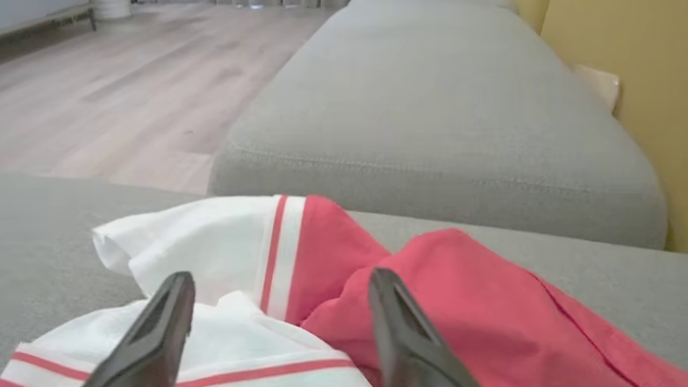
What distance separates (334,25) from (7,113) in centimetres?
130.8

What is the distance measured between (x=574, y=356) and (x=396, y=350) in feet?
0.38

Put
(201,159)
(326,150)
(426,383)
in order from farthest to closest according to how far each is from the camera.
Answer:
(201,159) → (326,150) → (426,383)

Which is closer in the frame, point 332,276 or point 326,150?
point 332,276

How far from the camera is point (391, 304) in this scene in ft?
0.30

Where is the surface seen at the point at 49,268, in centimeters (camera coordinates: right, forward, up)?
(-20.1, 26.6, -4.9)

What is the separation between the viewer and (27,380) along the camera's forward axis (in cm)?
15.1

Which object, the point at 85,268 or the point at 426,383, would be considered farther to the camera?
the point at 85,268

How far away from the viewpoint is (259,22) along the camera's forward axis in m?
3.01

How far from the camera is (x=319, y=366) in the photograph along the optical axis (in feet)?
0.55

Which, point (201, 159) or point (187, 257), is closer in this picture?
point (187, 257)

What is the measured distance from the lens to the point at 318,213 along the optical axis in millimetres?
210

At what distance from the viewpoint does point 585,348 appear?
0.19 meters

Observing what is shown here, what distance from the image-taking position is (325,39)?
0.98 m

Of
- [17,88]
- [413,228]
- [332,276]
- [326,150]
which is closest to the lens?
[332,276]

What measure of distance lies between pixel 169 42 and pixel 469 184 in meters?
2.43

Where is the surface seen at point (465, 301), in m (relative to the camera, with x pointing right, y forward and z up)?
(0.050, 0.184, -0.045)

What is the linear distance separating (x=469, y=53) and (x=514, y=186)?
41.6 centimetres

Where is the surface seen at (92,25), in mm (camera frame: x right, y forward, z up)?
(-1688, 2831, 1140)

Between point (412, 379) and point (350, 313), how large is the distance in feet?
0.34

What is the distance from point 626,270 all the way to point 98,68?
2279 millimetres

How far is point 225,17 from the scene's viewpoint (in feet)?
10.39

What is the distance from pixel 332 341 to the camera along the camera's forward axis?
7.23 inches
